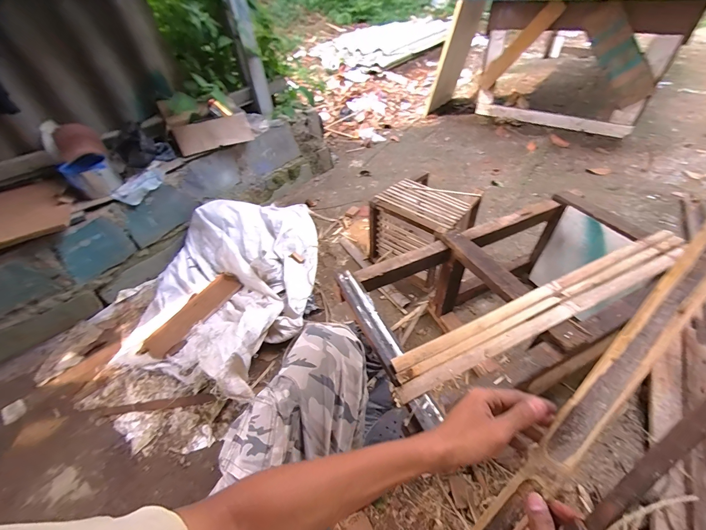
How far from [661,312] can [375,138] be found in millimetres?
2130

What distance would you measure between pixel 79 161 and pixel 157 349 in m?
0.761

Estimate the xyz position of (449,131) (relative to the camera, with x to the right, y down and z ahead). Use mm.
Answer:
(701, -973, 2188)

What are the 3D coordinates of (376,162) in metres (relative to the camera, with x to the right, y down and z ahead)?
(0.158, -0.680, 1.993)

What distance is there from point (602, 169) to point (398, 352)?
182.9 cm

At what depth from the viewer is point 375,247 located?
127.2cm

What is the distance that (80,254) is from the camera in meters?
1.098

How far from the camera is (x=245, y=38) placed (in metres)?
1.469

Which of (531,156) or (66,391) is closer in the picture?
(66,391)

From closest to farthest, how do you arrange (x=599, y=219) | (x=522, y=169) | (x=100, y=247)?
(x=599, y=219)
(x=100, y=247)
(x=522, y=169)

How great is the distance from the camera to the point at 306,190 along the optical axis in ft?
6.019

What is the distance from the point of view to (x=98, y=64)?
4.552 feet

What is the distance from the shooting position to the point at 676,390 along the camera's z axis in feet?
2.623

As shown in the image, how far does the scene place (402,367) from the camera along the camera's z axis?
1.913 ft

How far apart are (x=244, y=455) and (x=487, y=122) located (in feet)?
8.261

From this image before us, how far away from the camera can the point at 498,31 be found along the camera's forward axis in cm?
194.2

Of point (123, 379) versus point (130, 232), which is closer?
point (123, 379)

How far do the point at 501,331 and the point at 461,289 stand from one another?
1.431 feet

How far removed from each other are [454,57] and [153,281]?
2429 millimetres

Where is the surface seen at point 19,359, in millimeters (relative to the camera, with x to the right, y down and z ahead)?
(-1224, 348, 1102)

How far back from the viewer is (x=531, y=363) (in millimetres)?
595

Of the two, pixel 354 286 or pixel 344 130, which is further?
pixel 344 130

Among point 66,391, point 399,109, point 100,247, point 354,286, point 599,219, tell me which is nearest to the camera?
point 354,286
